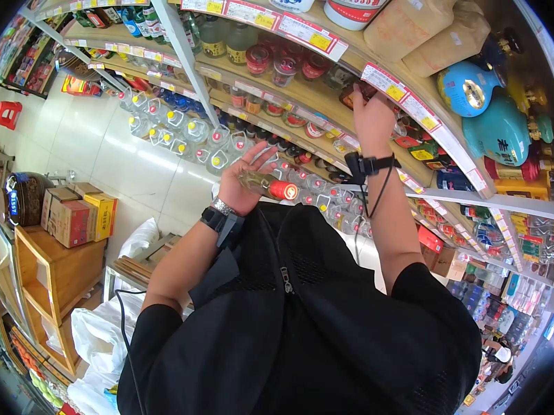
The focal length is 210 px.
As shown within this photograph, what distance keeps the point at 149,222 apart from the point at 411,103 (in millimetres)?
1587

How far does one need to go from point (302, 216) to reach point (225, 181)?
0.533 ft

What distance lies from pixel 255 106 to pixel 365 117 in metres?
0.47

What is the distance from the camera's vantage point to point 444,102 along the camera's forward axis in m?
0.27

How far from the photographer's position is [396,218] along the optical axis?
343mm

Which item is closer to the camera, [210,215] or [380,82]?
[380,82]

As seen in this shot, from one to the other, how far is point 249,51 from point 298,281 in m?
0.51

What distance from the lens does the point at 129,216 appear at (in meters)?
1.38

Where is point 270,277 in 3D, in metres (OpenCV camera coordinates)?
(-0.009, 0.097, 0.281)

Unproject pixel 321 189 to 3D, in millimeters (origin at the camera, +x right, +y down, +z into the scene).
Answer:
(284, -118, 1331)

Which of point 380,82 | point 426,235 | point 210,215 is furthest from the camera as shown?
point 426,235

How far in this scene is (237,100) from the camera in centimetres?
70.9

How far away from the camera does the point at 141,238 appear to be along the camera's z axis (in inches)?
44.83

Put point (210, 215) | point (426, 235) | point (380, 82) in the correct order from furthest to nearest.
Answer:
point (426, 235) → point (210, 215) → point (380, 82)

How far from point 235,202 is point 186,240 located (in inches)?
4.70

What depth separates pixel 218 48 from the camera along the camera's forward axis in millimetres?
437

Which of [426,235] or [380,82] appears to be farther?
[426,235]

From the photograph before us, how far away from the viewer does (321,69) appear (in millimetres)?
453

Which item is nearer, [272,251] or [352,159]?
[272,251]

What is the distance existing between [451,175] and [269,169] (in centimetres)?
65.2

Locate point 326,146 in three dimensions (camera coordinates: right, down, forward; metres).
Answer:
(0.210, -0.258, 0.854)

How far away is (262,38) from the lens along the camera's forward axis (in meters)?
0.41

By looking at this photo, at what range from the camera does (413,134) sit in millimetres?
502
